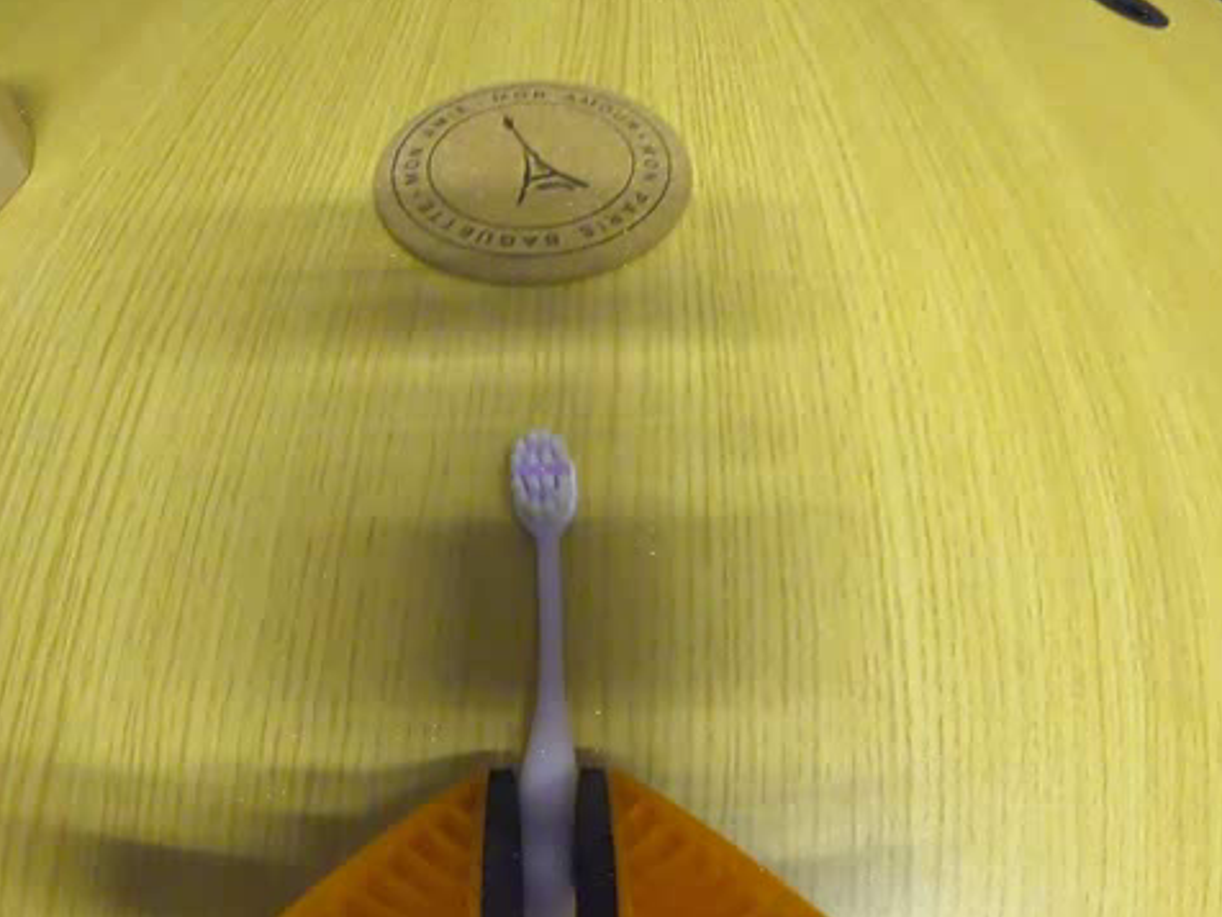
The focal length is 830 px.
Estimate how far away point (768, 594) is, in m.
0.164
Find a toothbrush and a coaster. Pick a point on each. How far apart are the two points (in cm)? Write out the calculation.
Toothbrush: pixel (540, 461), depth ≈ 17.8 cm
Coaster: pixel (540, 173), depth ≈ 22.8 cm
Difference across the image ≈ 9.2 cm
Depth difference = 22.8 − 17.8 = 5.0 cm
Straight-line distance = √(difference across the image² + depth difference²) = √(9.2² + 5.0²) = 10.5 cm
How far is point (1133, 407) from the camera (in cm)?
18.0
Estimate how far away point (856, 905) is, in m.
0.129
